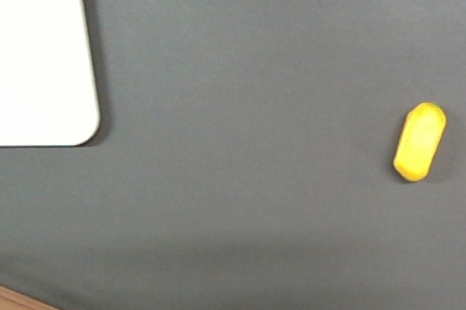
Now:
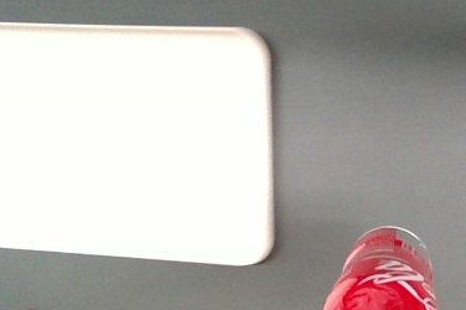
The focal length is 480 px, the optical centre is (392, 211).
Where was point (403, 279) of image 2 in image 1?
moved
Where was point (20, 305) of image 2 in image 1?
out of view
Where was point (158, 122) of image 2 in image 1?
out of view
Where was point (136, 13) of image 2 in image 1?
out of view
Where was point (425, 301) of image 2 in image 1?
moved
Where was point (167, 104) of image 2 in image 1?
out of view
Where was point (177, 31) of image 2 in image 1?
out of view
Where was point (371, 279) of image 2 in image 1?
moved
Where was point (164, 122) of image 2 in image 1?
out of view
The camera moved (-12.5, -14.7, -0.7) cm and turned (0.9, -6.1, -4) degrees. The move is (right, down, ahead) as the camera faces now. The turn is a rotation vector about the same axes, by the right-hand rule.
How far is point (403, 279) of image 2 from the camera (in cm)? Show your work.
In image 1: it moved, so can't triangulate
Depth ≈ 18.3 cm
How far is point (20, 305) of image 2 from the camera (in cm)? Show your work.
In image 1: out of view, so can't triangulate
Depth ≈ 60.3 cm
